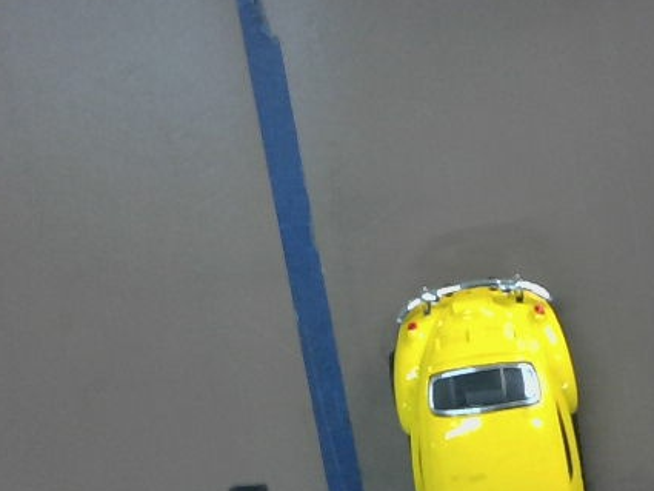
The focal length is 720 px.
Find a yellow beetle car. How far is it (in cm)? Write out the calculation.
Location: (482, 368)
Opposite edges: (412, 463), (576, 438)
Apparent size = √((576 - 412)² + (463 - 438)²) = 166 px
True size ≈ 4.1 cm
Depth = focal length × true size / apparent size = 720 × 4.1 / 166 = 17.8 cm
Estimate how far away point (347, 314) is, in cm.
20.4
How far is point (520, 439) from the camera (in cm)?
16.7
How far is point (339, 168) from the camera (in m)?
0.202
